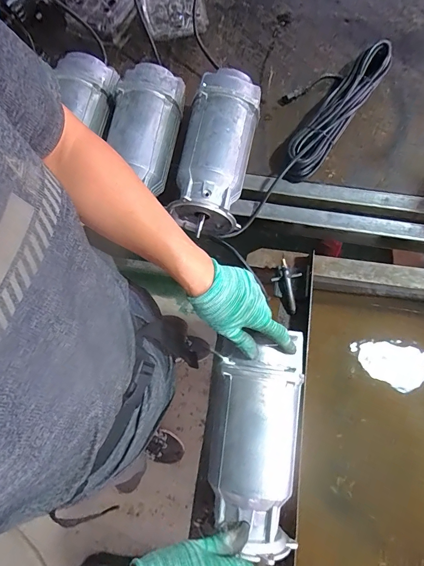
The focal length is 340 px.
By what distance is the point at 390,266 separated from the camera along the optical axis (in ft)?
2.118

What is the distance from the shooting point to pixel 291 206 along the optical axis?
68.8cm

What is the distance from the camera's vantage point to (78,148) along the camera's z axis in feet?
1.284

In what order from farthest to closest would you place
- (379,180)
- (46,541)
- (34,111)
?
(46,541) → (379,180) → (34,111)

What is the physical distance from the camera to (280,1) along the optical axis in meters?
0.894

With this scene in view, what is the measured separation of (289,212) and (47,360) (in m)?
0.547

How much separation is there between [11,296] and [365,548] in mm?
828

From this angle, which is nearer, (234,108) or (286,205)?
(234,108)

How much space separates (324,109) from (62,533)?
1623mm

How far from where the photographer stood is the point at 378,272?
0.637 metres

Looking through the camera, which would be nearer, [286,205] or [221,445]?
[221,445]

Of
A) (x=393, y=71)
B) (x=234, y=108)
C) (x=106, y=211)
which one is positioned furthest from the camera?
(x=393, y=71)

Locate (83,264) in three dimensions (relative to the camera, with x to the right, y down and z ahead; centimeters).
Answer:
(-10.7, -1.5, 28.2)

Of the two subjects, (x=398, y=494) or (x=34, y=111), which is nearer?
(x=34, y=111)

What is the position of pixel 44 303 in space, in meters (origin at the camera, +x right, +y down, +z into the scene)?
(-0.120, 0.014, 0.243)

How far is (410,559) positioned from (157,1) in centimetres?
137.8

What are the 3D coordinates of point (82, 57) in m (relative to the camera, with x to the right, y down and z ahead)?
(-0.253, -0.441, 0.661)

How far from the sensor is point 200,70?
2.639 ft

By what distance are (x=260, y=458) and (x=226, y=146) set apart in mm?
501

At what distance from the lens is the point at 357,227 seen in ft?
2.188

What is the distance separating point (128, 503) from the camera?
4.231 ft

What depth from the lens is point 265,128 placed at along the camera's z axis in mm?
763

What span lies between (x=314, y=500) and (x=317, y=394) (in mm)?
214
